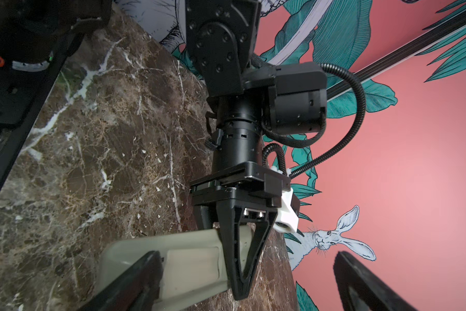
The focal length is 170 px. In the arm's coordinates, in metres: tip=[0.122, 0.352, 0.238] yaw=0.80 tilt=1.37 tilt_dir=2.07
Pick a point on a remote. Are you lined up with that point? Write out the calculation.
Remote: at (188, 258)
Spot straight below the gripper: (174, 276)
Gap right in the picture: about 0.007 m
Gap up in the picture: about 0.011 m
Picture right, in the arm's axes = (cos(yaw), sin(yaw)) = (cos(0.80), sin(0.80)) = (0.697, 0.717)
Picture up, in the arm's axes = (-sin(yaw), cos(yaw)) = (-0.717, 0.697)
Move = gap right * picture right + gap up * picture up = 0.007 * (0.697, 0.717) + 0.011 * (-0.717, 0.697) = (-0.003, 0.013) m
Goal = tip + move = (0.122, 0.352) + (-0.003, 0.013) = (0.119, 0.365) m
Distance to move = sqrt((-0.003)^2 + 0.013^2) = 0.013 m
Lined up (within 0.02 m)? 0.013 < 0.02, so yes
